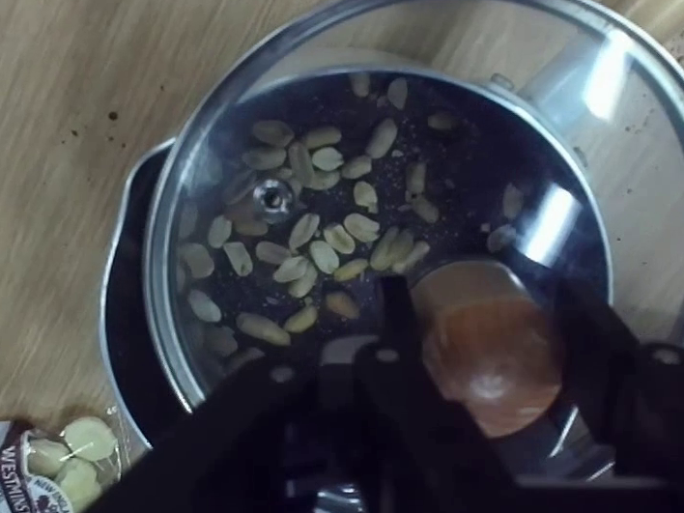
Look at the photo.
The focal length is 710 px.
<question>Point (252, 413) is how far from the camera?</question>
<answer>approximately 109 mm</answer>
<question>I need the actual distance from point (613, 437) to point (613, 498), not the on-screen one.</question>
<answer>approximately 46 mm</answer>
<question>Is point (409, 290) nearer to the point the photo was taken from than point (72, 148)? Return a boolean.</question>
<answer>true</answer>
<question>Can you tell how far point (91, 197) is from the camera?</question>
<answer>approximately 278 mm</answer>
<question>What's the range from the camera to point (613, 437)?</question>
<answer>approximately 137 mm</answer>
